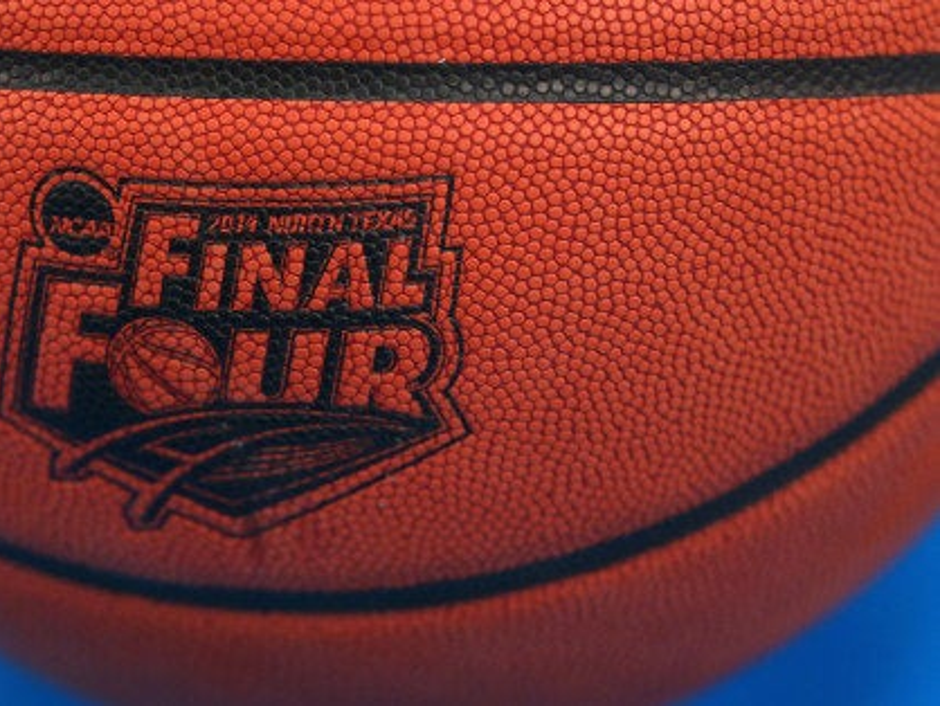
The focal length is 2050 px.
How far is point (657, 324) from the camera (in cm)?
34.5
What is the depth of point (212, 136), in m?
0.337
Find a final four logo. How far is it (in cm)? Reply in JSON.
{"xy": [232, 342], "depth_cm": 34.5}
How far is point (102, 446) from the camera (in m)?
0.360
